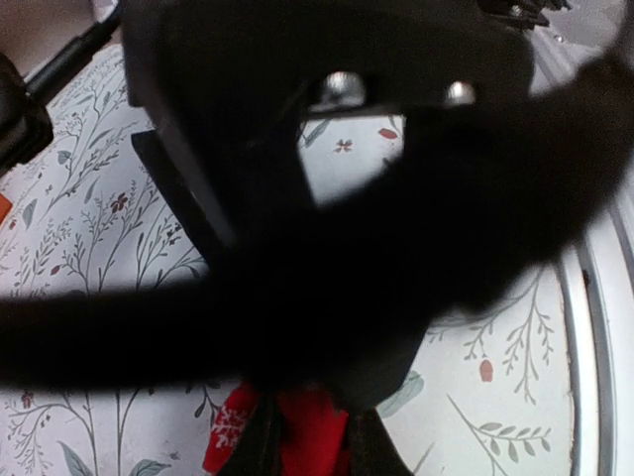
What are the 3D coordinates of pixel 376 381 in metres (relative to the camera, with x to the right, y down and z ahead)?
(0.013, 0.031, 0.065)

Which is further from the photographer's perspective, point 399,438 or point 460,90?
point 399,438

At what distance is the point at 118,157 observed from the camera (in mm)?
215

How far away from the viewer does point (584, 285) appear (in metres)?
0.12

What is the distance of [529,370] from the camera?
0.340 feet

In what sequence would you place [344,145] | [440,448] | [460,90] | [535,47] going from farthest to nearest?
1. [535,47]
2. [344,145]
3. [440,448]
4. [460,90]

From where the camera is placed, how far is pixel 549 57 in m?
0.19

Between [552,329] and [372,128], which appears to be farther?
[372,128]

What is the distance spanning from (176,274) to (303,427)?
10.8 cm

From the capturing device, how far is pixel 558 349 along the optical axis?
104mm

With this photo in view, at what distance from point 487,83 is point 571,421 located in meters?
0.13

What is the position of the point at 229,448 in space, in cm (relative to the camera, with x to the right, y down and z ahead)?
(-2.4, 6.0, 8.0)

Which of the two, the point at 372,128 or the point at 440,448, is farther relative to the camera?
the point at 372,128

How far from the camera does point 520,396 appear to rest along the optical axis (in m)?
0.10

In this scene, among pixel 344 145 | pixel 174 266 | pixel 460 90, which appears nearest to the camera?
pixel 460 90

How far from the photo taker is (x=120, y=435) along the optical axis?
0.379 ft

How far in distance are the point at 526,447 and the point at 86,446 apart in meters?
0.19

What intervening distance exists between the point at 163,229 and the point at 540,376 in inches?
7.47

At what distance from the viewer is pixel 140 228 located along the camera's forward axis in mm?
174

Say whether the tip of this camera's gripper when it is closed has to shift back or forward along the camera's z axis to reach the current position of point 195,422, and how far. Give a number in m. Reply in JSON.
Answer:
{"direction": "forward", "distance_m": 0.022}

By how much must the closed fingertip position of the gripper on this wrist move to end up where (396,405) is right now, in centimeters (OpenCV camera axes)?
(3.0, 1.0, 1.5)

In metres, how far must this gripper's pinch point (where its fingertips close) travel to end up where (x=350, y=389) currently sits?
0.04

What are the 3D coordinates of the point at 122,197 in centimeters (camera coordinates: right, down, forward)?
(-12.2, -2.2, 19.1)

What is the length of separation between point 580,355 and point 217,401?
0.15 m

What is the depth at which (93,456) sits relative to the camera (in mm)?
111

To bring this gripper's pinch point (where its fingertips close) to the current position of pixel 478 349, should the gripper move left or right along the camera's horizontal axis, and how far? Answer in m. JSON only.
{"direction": "right", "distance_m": 0.062}

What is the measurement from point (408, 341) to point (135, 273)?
0.15 meters
